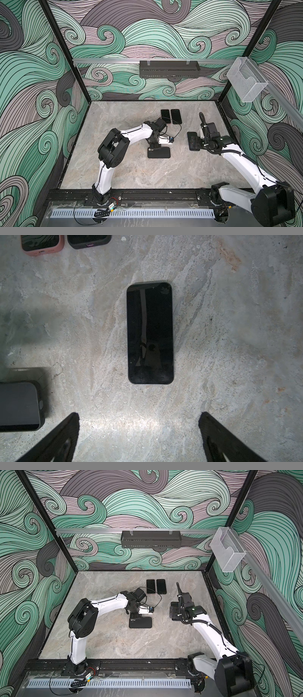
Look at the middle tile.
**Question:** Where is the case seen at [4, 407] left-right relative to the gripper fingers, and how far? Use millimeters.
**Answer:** My estimate is 231 mm left.

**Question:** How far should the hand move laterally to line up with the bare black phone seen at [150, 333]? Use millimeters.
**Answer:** 21 mm right or so.

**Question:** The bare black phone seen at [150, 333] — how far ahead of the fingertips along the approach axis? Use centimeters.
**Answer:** Something like 12.3 cm.

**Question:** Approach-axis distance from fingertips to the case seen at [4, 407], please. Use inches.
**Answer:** 3.7 in in the pointing direction.

